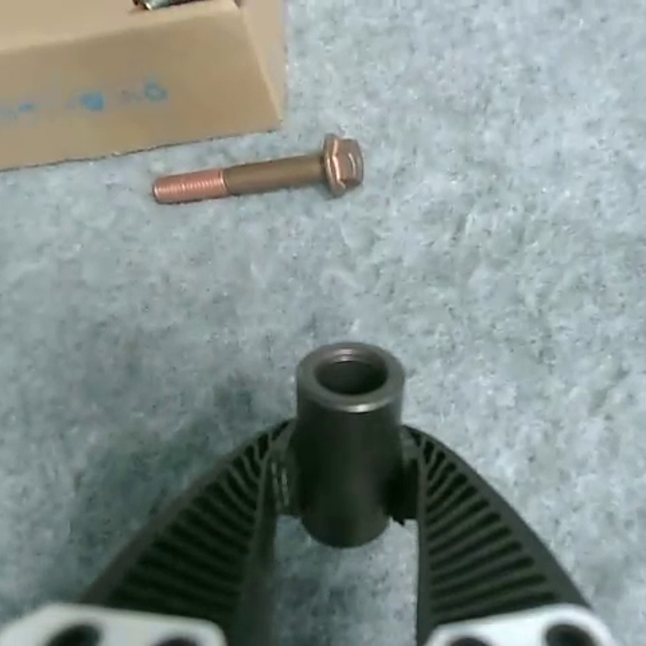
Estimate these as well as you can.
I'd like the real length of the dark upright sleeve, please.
I'd say 4.1 centimeters.

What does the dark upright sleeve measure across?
Around 2.2 centimeters, I'd say.

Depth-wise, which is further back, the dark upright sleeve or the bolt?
the bolt

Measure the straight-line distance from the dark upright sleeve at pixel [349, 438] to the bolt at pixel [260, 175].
About 13.0 centimeters, straight-line.

